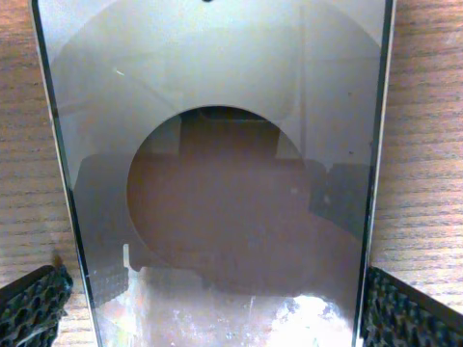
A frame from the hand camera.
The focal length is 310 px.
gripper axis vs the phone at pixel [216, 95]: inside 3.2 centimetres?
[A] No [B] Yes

[A]

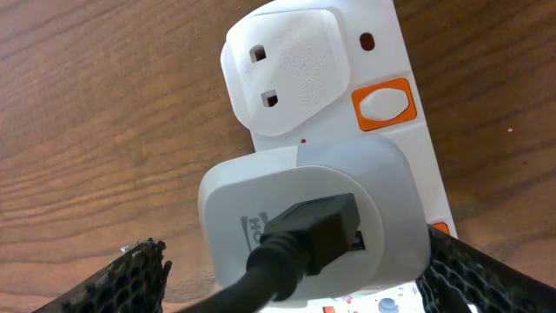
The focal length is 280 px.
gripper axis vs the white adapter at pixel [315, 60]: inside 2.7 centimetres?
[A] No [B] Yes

[A]

